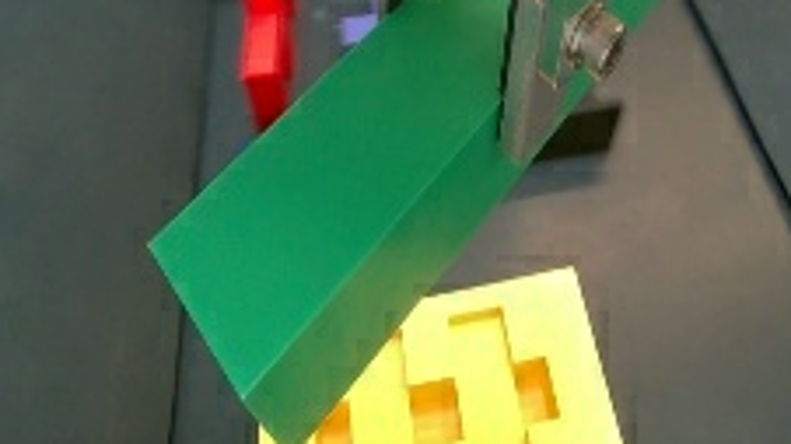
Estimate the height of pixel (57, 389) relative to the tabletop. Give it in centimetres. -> Relative to the tabletop, the height of pixel (57, 389) is 6.9 centimetres.
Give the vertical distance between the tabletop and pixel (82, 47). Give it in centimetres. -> Relative to the tabletop, the height of pixel (82, 47) is 9.1 centimetres.
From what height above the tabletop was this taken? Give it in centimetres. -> The lens's height over the tabletop is 40.9 centimetres.
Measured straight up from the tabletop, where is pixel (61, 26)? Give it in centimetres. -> Pixel (61, 26) is 10.4 centimetres above the tabletop.
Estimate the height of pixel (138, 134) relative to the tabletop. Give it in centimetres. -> Relative to the tabletop, the height of pixel (138, 134) is 4.8 centimetres.
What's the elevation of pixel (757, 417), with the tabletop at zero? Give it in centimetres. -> Relative to the tabletop, the height of pixel (757, 417) is 0.0 centimetres.
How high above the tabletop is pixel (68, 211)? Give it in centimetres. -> Measured up from the tabletop, pixel (68, 211) is at 7.9 centimetres.
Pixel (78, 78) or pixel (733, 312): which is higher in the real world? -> Of pixel (78, 78) and pixel (733, 312), pixel (78, 78) is higher.
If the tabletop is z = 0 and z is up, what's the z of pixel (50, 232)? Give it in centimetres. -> Relative to the tabletop, the height of pixel (50, 232) is 8.6 centimetres.
